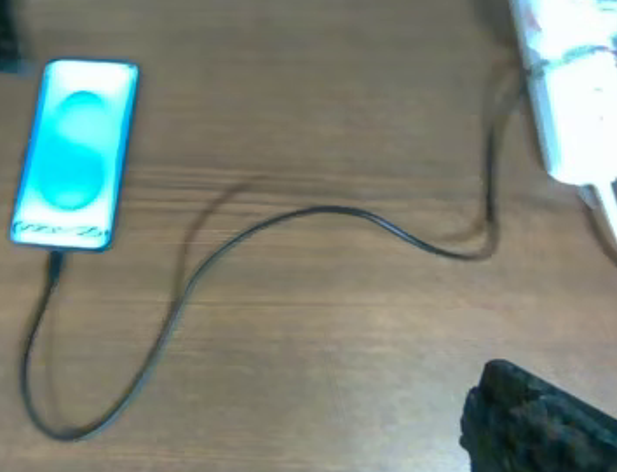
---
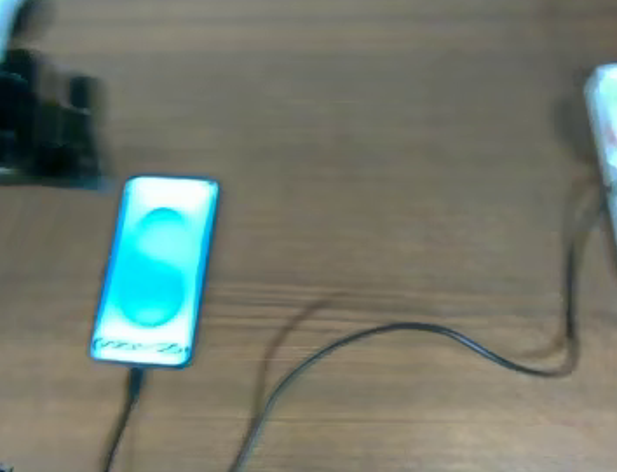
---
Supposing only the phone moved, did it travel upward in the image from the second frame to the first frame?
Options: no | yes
yes
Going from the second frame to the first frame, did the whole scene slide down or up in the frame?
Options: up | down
up
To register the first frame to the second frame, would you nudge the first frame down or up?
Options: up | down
down
